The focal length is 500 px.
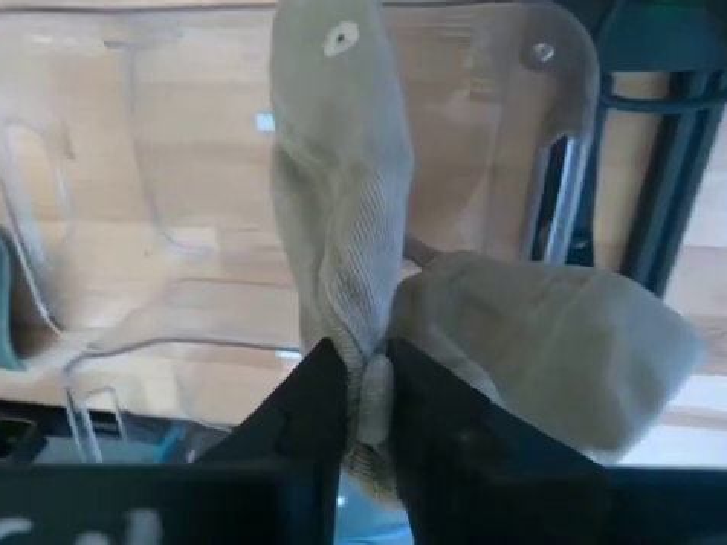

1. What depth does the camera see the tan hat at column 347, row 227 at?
approximately 10 cm
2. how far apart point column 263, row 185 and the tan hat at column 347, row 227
approximately 24 cm
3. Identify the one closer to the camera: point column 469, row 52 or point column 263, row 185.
point column 469, row 52
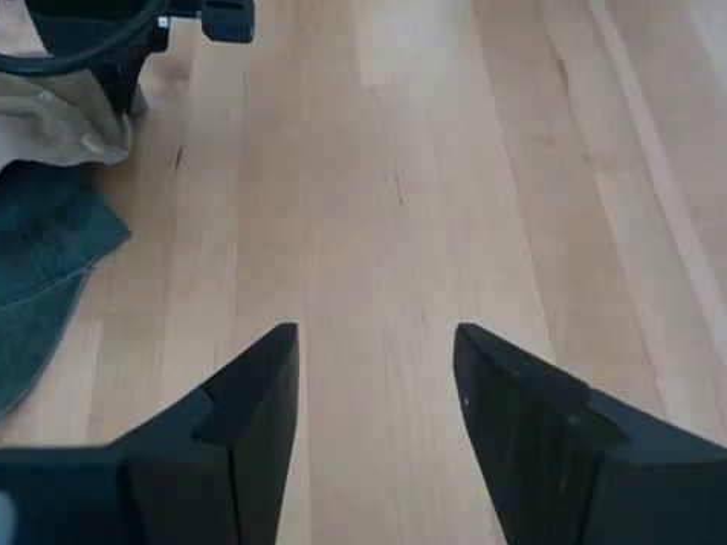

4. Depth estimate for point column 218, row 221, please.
approximately 35 cm
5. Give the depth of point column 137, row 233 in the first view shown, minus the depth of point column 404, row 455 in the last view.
8 cm
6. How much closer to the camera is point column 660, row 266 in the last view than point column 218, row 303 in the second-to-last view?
7 cm
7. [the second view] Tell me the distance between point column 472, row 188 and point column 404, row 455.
approximately 17 cm
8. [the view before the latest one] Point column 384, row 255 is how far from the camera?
approximately 10 cm
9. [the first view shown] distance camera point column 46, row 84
approximately 30 cm
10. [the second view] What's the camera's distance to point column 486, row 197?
approximately 33 cm
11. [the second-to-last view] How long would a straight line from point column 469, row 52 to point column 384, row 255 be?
approximately 22 cm
